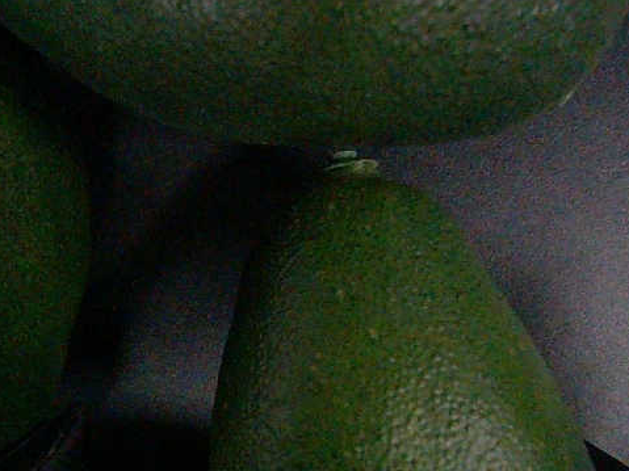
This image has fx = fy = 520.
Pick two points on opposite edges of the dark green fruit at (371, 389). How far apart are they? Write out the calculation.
True size ≈ 4.7 cm
Opposite edges: (218, 389), (557, 389)
Size in the image = 557 - 218 = 339 px
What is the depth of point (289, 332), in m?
0.068
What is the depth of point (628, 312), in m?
0.096
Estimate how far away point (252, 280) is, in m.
0.077
